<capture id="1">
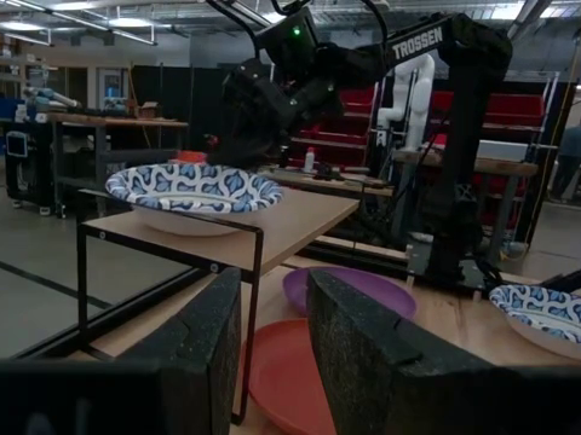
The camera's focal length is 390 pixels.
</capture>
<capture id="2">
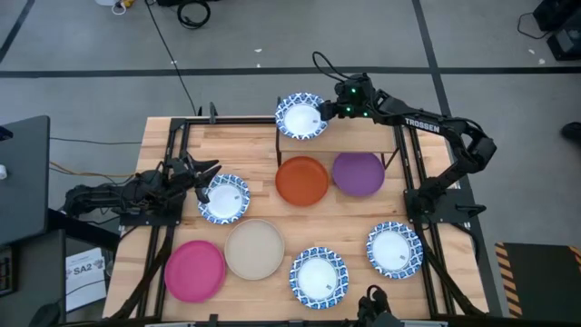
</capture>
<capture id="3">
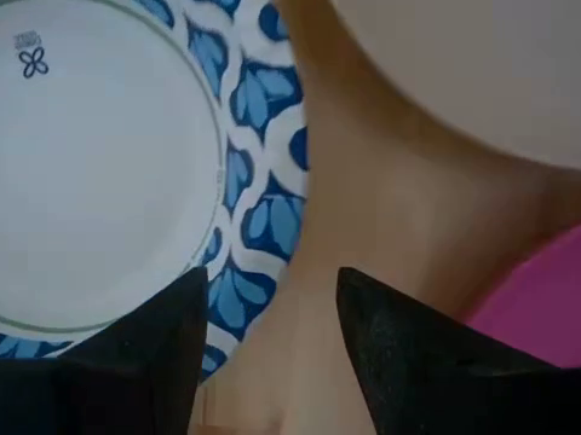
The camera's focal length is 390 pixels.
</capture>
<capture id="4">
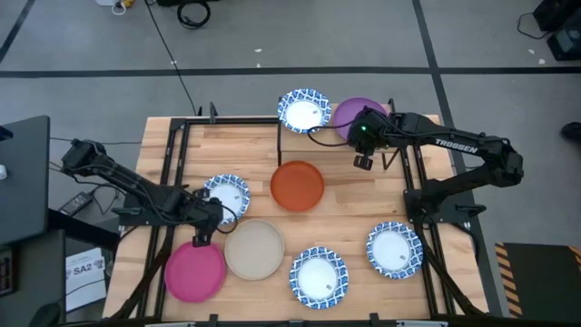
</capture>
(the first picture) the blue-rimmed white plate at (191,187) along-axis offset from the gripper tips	373 mm.
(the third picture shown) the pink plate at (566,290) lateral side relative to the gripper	Right.
